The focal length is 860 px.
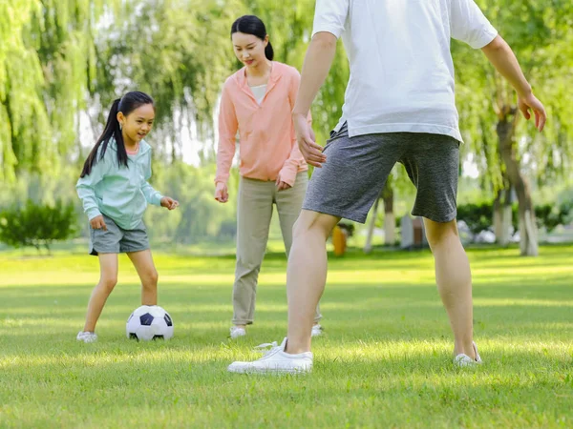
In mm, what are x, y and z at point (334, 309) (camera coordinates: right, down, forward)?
(496, 977, 8852)

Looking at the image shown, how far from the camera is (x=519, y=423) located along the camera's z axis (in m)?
2.71

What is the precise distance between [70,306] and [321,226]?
20.9 feet

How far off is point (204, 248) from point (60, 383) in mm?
51894

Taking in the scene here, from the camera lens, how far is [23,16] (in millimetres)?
16812

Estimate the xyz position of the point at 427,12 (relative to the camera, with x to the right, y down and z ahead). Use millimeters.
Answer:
(641, -919, 3918)

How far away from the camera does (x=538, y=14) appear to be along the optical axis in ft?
66.9

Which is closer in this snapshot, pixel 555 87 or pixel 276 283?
pixel 276 283

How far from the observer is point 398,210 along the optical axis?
57438 millimetres

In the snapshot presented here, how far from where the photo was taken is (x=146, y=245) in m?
6.26

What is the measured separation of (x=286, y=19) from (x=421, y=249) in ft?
43.7

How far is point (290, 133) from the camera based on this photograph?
20.2ft

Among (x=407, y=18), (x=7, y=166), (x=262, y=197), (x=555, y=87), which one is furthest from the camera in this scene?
(x=555, y=87)

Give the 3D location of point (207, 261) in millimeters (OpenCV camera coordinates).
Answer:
(-2460, 1476, 26875)

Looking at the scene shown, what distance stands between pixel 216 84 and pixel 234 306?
19.2 metres

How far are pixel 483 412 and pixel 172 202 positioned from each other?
3662mm

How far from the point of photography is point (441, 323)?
265 inches

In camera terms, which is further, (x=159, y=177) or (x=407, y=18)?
(x=159, y=177)

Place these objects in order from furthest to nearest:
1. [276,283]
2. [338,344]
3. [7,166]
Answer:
[7,166] > [276,283] > [338,344]

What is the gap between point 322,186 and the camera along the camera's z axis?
3.86m

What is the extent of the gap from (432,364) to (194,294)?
26.1ft

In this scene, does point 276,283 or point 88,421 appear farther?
point 276,283

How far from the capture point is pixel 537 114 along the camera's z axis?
429 cm
